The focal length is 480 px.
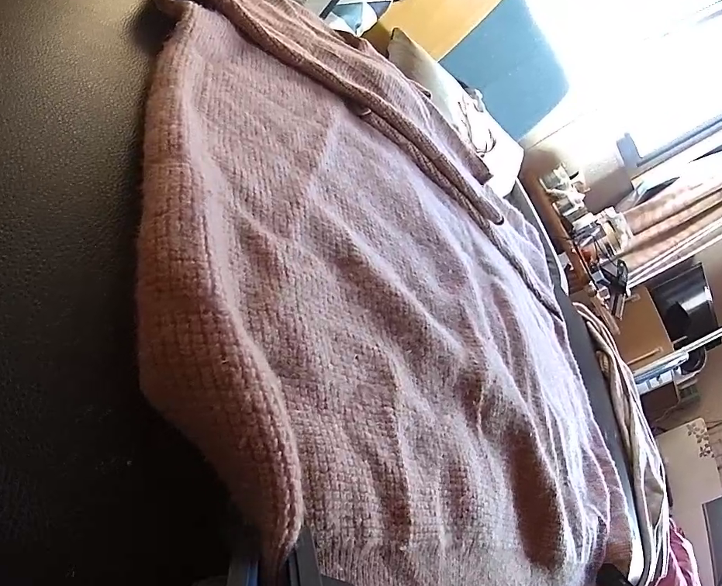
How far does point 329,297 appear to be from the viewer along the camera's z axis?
7.09 inches

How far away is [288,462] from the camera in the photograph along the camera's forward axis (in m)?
0.099

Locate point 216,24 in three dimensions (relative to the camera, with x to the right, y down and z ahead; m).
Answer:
(-0.076, -0.170, 0.249)

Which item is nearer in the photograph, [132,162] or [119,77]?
[132,162]

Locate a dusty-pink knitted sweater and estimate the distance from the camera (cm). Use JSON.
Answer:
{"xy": [357, 304], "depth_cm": 19.2}

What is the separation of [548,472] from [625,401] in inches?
29.42

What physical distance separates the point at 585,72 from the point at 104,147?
1.742m

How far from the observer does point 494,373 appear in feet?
0.789

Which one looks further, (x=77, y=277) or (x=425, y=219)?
(x=425, y=219)

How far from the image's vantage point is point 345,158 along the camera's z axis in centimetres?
27.1

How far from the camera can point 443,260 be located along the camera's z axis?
0.913ft

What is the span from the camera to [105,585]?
78 mm

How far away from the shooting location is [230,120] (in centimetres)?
20.6

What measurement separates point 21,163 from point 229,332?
0.310 ft

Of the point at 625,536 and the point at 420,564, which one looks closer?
the point at 420,564

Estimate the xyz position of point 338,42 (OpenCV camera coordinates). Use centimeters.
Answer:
(-0.9, -23.5, 39.8)

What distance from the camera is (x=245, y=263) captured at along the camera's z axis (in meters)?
0.154

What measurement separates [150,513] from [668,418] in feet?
11.276
